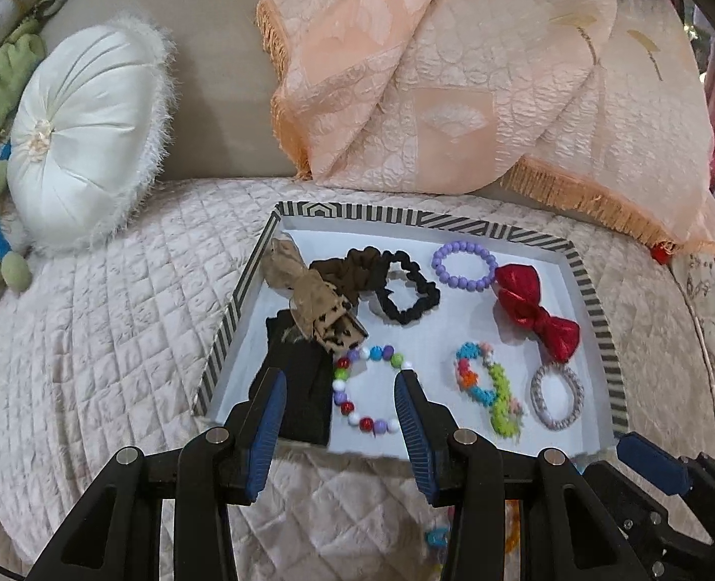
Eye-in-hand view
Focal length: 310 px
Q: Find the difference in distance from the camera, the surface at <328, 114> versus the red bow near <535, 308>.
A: 90 millimetres
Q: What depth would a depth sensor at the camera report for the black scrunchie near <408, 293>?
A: 276 millimetres
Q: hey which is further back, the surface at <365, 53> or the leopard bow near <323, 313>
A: the surface at <365, 53>
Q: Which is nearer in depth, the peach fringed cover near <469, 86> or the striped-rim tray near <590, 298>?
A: the striped-rim tray
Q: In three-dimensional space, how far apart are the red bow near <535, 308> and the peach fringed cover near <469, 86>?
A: 253 millimetres
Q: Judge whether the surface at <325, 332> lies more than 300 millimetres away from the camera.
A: no
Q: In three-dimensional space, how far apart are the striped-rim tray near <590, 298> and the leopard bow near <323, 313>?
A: 258 millimetres
